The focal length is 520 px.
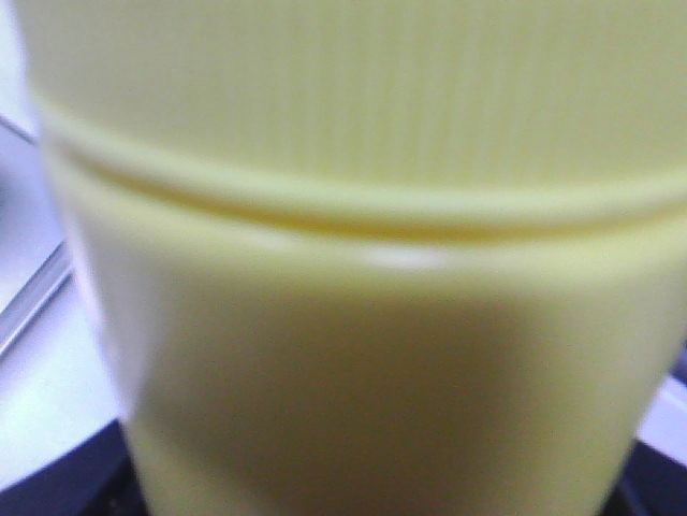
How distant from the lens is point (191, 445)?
0.088 metres

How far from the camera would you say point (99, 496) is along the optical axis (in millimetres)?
66

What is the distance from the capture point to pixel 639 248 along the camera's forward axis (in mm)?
144

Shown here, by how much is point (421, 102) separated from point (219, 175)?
1.88 inches

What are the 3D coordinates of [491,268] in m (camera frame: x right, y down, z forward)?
(0.025, 0.004, 0.091)

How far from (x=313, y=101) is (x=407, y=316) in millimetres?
55

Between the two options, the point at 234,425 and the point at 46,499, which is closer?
the point at 46,499

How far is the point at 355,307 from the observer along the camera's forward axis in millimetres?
68

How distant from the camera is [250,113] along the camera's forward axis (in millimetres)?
104

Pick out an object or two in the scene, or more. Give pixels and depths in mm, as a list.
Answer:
- bottle (354, 270): 72 mm

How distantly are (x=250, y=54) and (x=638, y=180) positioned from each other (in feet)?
0.381

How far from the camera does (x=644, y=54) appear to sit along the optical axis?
137 mm

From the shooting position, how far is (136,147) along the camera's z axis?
0.110 meters

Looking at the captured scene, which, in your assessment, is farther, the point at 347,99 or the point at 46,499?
the point at 347,99

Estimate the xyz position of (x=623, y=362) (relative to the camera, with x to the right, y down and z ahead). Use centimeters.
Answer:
(6.2, 2.6, 12.0)

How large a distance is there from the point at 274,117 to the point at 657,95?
4.21 inches

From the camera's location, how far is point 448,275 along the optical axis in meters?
0.079

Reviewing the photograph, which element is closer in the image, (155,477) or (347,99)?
(155,477)
